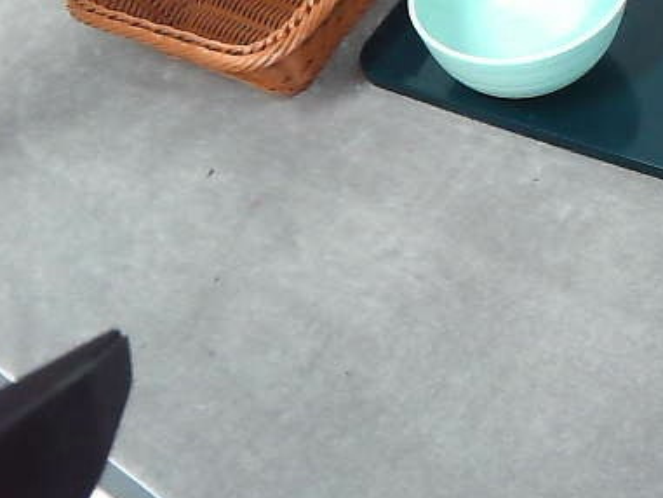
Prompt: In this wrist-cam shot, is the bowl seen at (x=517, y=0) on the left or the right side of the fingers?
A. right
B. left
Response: A

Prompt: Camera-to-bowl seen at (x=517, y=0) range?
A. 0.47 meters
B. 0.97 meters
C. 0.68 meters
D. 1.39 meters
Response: A

